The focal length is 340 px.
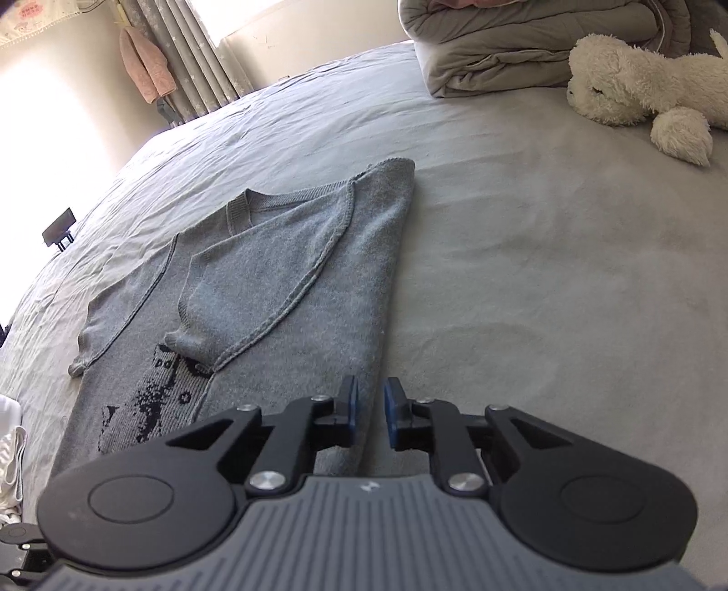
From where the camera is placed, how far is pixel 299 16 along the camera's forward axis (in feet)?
5.40

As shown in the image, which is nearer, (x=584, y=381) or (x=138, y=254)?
(x=584, y=381)

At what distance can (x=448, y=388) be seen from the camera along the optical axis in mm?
172

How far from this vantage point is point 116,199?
0.89m

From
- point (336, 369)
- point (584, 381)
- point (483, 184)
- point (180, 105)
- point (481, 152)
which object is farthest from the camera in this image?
point (180, 105)

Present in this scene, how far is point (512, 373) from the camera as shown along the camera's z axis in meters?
0.16

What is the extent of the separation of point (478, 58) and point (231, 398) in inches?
20.93

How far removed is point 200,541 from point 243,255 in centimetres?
29.2

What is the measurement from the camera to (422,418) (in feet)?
0.30

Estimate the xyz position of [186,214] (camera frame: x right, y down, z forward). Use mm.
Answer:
(-284, -136, 465)

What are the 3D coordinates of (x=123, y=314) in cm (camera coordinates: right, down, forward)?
(-30.3, 1.6, 34.2)

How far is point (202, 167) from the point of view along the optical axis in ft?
2.02

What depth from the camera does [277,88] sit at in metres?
1.03

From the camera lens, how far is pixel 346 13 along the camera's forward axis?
163.1 cm

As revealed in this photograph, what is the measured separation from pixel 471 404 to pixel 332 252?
0.15m

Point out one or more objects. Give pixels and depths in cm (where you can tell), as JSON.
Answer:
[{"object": "bright window", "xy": [49, 118]}, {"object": "wide bed", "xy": [523, 237], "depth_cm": 21.9}, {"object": "folded grey quilt", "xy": [514, 54], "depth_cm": 36.4}, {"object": "pink towel", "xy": [145, 63], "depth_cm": 158.2}, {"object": "white plush dog", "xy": [637, 86]}]

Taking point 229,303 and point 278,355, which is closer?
point 278,355

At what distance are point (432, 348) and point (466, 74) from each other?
452mm
